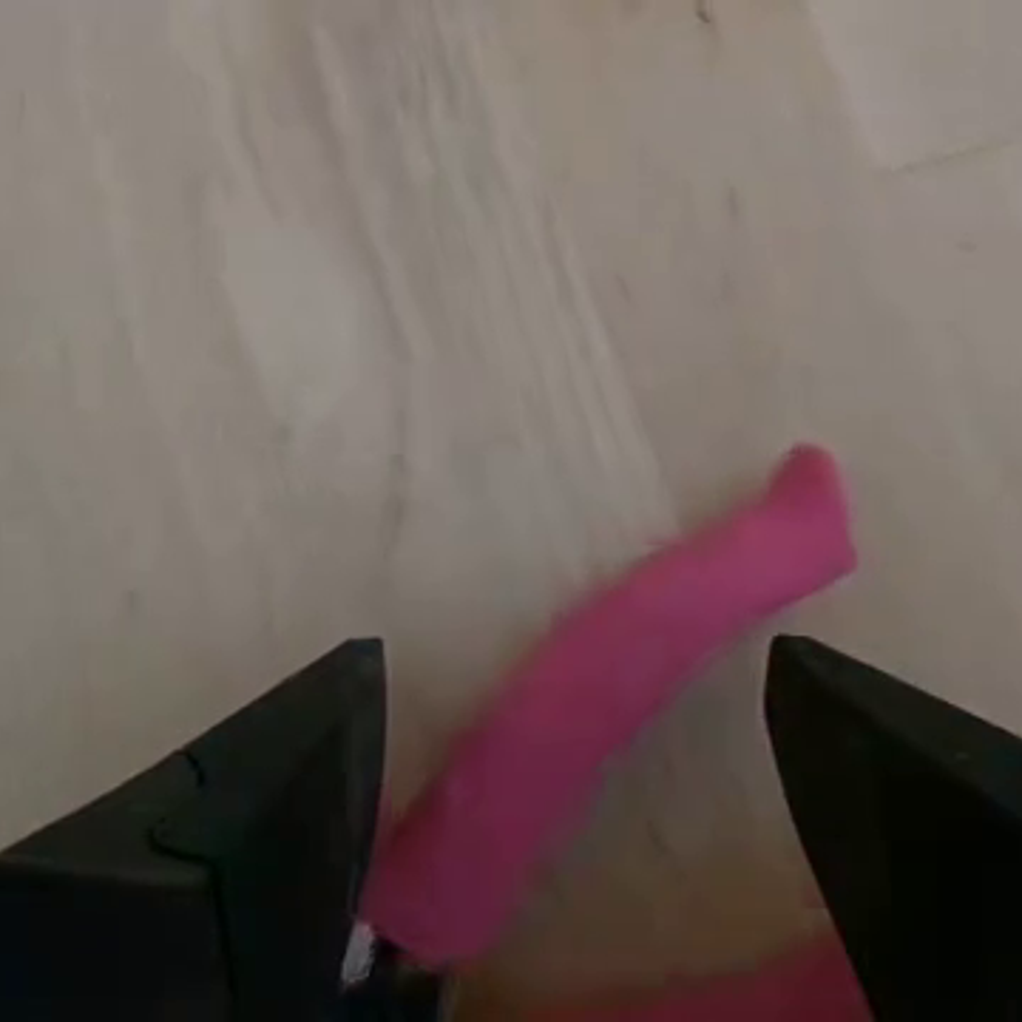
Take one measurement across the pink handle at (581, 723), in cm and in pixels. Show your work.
Physical size: about 8.0 cm
Edge pixels: (381, 932), (834, 461)
Size in the image = sqrt((834 - 381)^2 + (932 - 461)^2) = 653 px
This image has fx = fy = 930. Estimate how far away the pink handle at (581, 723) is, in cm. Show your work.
Distance from the camera = focal length * physical size / size in the image = 930 * 8.0 / 653 = 11.4 cm
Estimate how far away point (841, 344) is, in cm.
12.8
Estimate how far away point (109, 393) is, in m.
0.116
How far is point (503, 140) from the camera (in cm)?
12.8
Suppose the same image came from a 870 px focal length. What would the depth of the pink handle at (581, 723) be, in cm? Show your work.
Distance from the camera = focal length * physical size / size in the image = 870 * 8.0 / 653 = 10.7 cm
